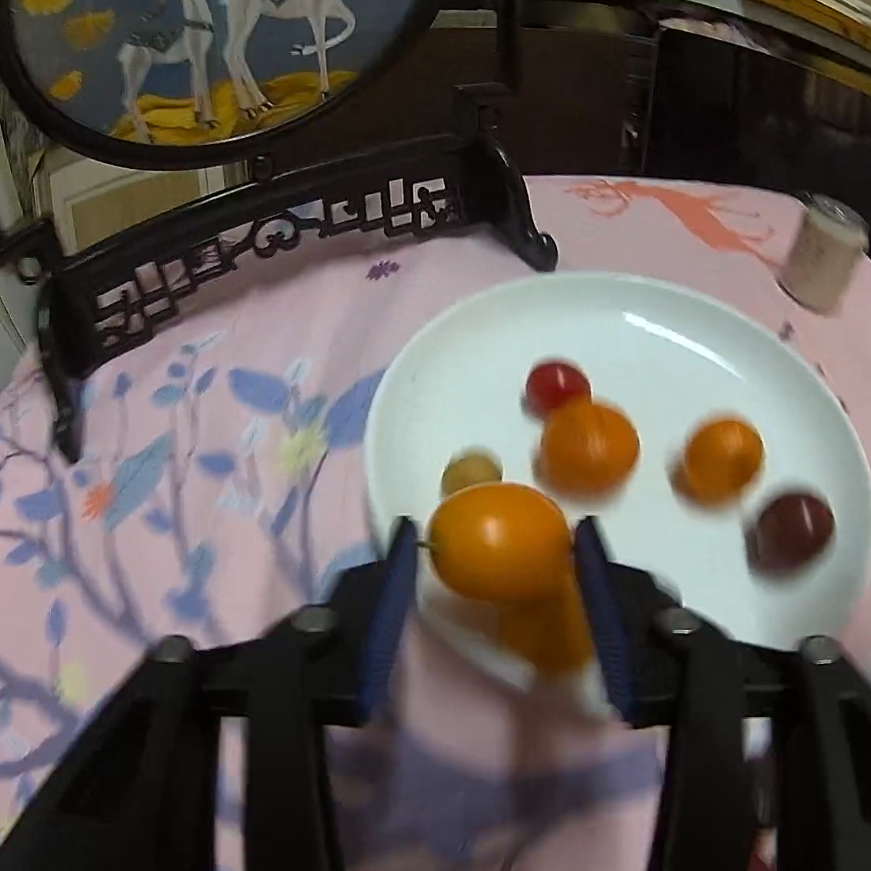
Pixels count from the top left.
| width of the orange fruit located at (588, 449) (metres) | 0.044 |
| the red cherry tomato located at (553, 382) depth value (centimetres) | 23.8 |
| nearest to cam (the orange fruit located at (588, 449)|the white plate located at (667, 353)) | orange fruit |
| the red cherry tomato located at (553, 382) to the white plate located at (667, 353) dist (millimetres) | 96 |
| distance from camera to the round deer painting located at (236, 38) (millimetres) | 199 |
